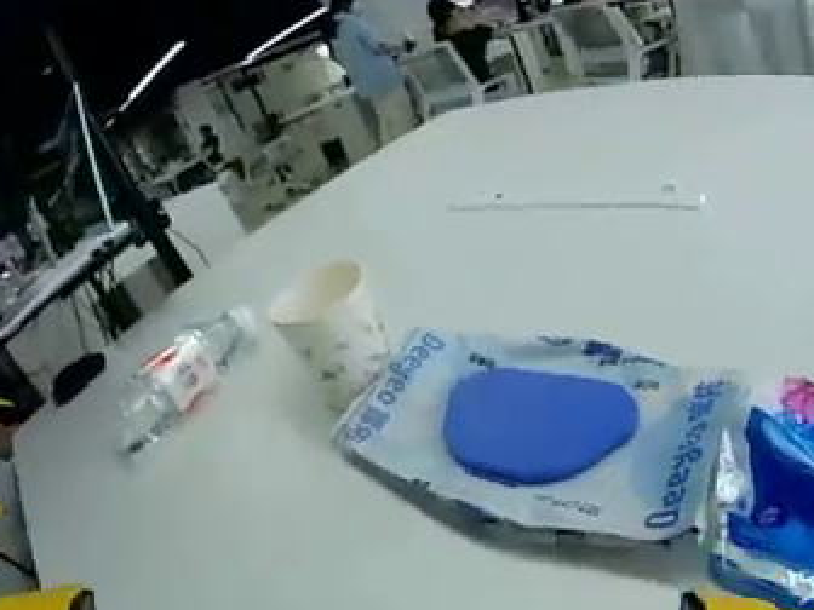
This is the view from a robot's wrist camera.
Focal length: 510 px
Query: If I poke the right side of the bottle @ [190, 366], as seen in the image, does it move closer to the cup?
Result: no
Query: If a sideways scanning beam hits the bottle @ [190, 366] after the cup, is it travelling toward the right or left?
Result: left
